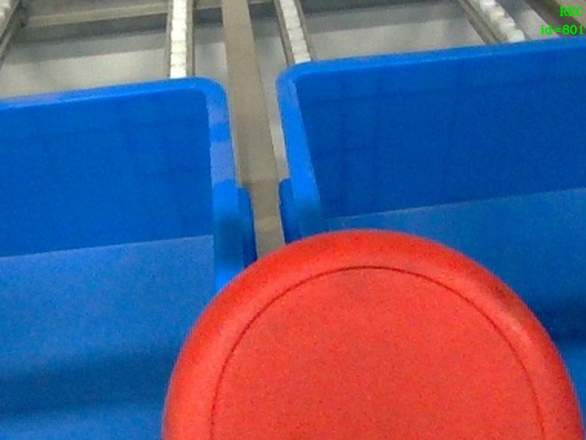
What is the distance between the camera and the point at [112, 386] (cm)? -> 46.0
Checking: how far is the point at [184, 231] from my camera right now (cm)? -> 54.5
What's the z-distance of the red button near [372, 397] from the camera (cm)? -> 6.8
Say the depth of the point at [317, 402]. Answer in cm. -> 6.8
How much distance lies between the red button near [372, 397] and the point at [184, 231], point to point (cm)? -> 48.9
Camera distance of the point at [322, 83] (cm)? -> 46.4
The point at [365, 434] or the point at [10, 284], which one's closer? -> point at [365, 434]
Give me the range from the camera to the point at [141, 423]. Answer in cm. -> 44.0
